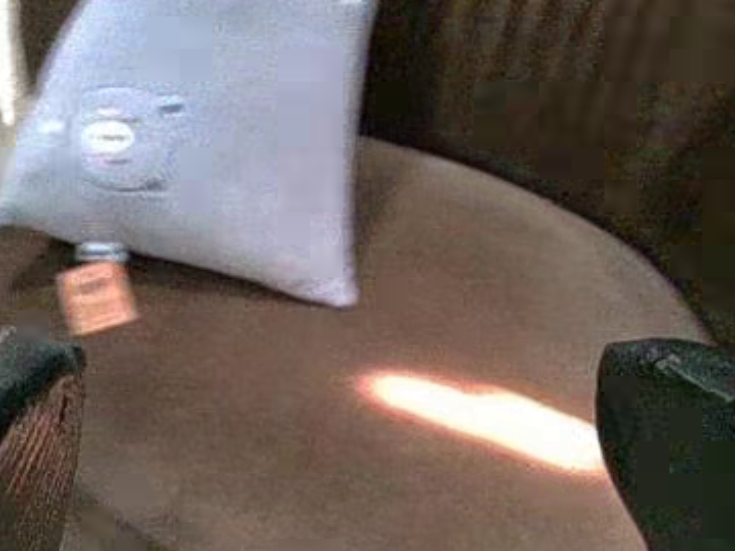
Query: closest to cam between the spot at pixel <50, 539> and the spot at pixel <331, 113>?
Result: the spot at pixel <50, 539>
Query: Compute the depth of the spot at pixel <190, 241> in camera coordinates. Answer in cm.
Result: roughly 58.7 cm
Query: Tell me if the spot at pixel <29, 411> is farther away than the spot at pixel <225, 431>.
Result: no
